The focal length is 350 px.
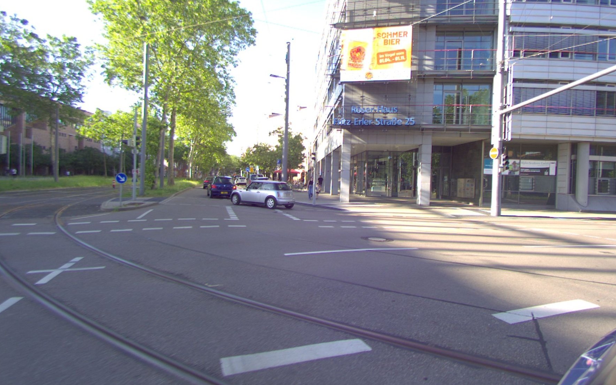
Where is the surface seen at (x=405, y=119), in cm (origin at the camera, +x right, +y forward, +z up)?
(612, 2157, 443)

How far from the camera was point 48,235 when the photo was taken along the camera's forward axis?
8368 mm

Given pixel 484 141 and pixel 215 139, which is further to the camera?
pixel 215 139

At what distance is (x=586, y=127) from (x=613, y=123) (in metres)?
1.80

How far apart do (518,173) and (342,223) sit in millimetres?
16878

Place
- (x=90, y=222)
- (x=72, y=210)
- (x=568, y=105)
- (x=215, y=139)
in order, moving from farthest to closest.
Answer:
(x=215, y=139) > (x=568, y=105) > (x=72, y=210) > (x=90, y=222)

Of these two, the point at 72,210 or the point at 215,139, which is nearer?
the point at 72,210

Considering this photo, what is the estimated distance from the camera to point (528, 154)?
2287 centimetres

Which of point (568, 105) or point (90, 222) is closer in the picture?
point (90, 222)

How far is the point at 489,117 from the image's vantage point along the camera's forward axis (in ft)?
74.4

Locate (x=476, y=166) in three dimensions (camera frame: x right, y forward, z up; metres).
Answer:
(11.79, 24.05, 1.75)

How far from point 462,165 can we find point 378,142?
293 inches

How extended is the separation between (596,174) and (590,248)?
61.7ft

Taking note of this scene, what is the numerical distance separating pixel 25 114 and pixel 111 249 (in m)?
42.2

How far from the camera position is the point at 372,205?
21.8 m

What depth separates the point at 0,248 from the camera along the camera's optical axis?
22.7 feet

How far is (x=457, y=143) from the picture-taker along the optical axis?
26574mm

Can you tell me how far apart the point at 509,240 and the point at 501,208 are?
1424 cm

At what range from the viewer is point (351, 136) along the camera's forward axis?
23487 mm

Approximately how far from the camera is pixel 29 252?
6622 mm

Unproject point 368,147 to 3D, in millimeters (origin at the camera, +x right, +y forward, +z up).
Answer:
(4553, 25664, 3228)

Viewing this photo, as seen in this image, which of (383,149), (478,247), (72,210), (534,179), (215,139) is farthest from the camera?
(215,139)

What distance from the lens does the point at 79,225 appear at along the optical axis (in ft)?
33.5
